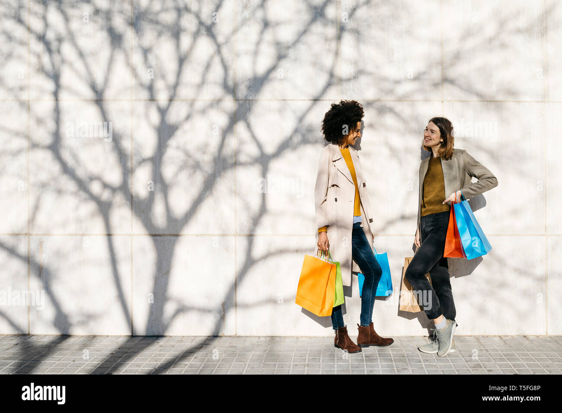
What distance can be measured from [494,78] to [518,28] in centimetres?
64

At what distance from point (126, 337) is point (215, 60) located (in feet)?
11.4

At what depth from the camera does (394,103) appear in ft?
17.2

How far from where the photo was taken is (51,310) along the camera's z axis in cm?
543

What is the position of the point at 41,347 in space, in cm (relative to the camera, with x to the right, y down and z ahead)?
(-267, 157, 499)

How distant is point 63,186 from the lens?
5422 mm

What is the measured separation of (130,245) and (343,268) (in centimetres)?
257

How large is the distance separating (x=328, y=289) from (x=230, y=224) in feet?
4.86

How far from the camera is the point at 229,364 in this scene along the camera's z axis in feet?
14.4

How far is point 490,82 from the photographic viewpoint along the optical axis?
17.2 ft

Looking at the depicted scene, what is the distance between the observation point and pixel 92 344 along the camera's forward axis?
506 cm

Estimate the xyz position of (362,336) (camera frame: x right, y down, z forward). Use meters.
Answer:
(0.88, 1.40, 4.83)

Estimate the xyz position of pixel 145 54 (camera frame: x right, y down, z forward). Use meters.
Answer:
(-1.62, -1.83, 5.37)

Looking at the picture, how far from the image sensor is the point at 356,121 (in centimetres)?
479

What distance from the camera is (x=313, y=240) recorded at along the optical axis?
208 inches

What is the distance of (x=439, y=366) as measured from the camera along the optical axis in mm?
4258

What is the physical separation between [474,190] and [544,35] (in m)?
2.22

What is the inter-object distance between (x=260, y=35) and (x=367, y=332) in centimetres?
362
